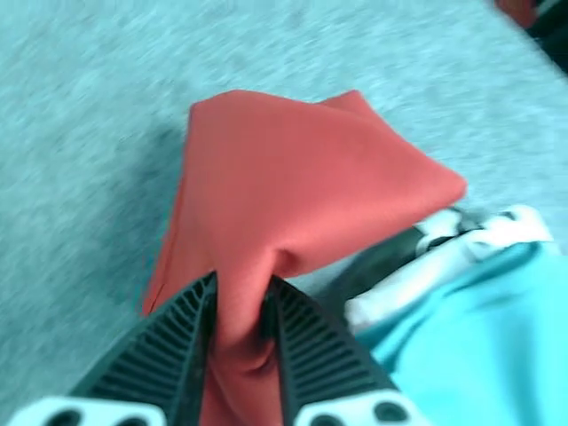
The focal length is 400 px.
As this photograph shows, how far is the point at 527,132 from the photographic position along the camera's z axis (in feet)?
0.954

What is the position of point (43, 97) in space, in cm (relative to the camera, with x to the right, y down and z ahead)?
(-17.4, -8.3, 30.0)

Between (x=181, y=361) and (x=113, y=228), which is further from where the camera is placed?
(x=113, y=228)

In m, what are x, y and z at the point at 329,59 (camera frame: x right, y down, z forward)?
(0.038, -0.111, 0.300)

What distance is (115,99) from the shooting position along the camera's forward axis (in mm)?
300

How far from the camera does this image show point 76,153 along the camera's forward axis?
0.294 m

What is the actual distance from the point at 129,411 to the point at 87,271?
9.33 inches

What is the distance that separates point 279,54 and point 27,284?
243 mm

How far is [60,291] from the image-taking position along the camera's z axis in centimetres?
28.0

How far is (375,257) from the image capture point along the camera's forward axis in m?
0.271

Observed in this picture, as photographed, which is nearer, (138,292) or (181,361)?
(181,361)

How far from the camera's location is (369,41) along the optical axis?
0.302 meters

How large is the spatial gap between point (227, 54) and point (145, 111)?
2.91 inches

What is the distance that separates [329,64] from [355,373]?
0.258m

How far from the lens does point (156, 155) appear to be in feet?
0.963

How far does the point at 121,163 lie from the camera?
29.3cm
